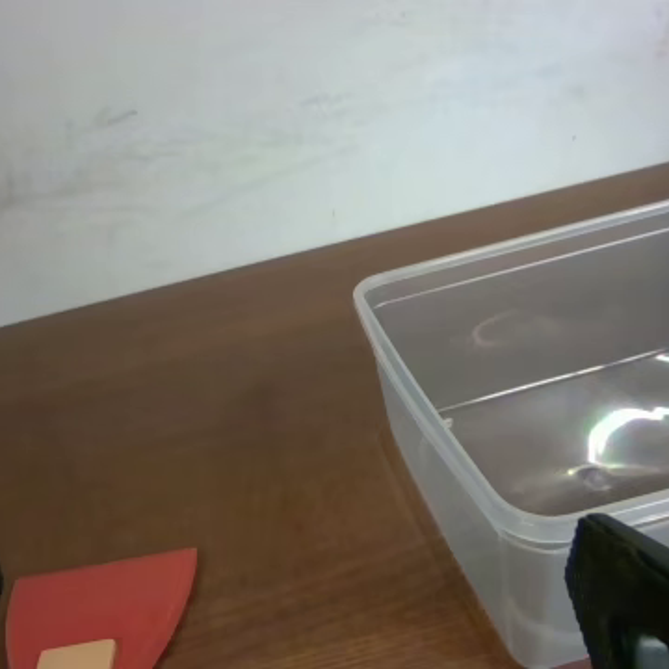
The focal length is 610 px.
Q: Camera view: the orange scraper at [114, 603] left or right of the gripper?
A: left
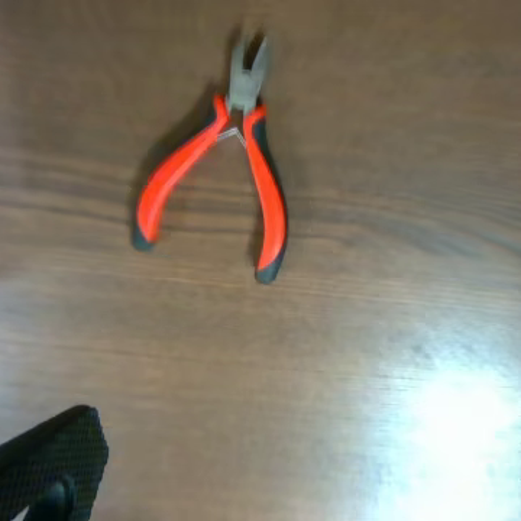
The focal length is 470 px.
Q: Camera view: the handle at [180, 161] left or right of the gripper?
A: left
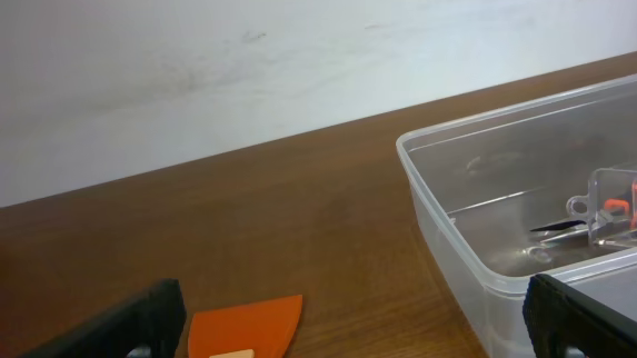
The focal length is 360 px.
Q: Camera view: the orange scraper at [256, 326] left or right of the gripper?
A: left
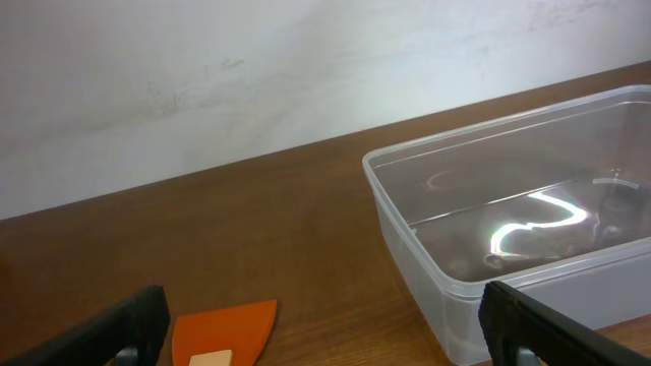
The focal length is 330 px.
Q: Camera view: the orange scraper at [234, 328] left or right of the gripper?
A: left
